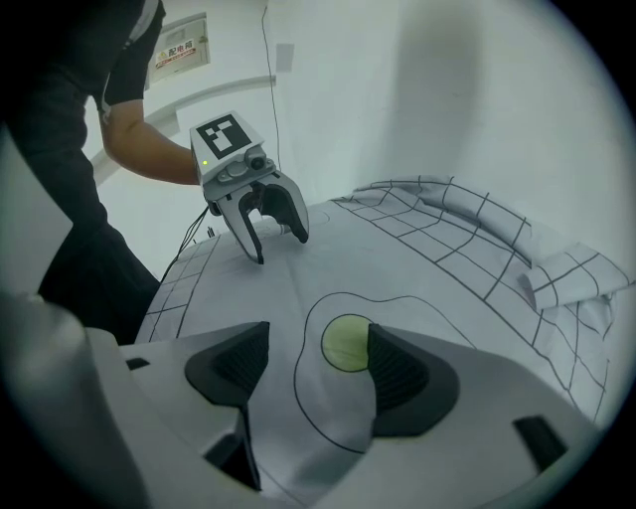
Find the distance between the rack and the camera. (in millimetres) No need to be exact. I can't see the rack here.
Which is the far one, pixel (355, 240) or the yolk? Pixel (355, 240) is deeper.
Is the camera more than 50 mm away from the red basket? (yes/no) I can't see the red basket here.
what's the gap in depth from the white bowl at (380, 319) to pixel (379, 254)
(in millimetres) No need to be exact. This photo doesn't show any white bowl.
